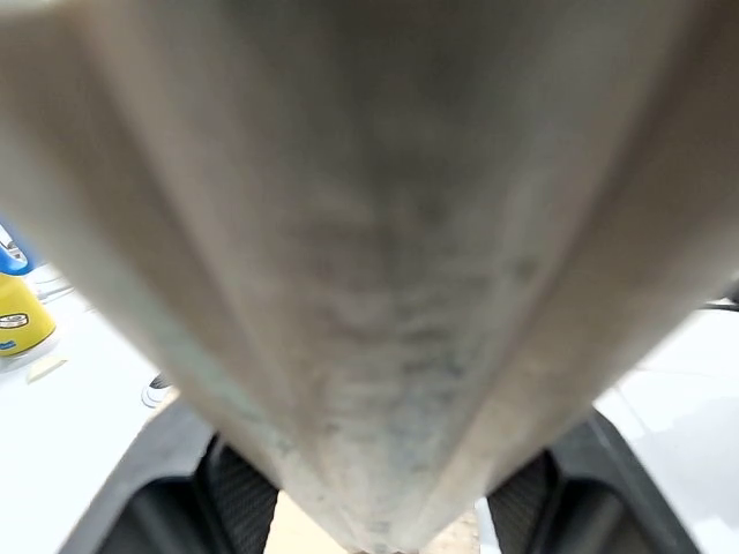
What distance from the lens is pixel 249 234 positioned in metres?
0.032

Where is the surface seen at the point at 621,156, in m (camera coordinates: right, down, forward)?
(0.021, -0.013, 0.030)

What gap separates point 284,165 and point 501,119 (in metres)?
0.018

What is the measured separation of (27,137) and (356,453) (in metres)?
0.055

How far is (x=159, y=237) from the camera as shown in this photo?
0.108 feet

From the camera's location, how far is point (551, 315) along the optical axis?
0.121 feet

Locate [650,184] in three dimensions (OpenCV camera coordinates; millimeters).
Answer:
(24, -10, 31)

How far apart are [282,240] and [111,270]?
0.017 metres

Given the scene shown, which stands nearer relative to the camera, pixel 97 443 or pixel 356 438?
pixel 356 438

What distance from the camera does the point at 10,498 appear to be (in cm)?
20.2

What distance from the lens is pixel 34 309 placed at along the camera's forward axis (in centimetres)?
31.8

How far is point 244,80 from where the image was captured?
0.094 ft

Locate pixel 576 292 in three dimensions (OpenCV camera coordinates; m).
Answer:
(0.020, -0.001, 0.035)

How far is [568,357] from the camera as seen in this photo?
0.133ft

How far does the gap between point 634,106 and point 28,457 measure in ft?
1.098

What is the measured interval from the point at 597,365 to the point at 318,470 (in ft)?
0.158

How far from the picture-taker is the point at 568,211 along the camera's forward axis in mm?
32

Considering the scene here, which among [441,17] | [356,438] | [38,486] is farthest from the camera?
[38,486]

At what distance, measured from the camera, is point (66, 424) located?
0.793 feet

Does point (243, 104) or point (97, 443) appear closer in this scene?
point (243, 104)

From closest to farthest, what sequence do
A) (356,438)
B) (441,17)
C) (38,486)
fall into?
(441,17) < (356,438) < (38,486)

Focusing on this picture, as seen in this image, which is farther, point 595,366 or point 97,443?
point 97,443
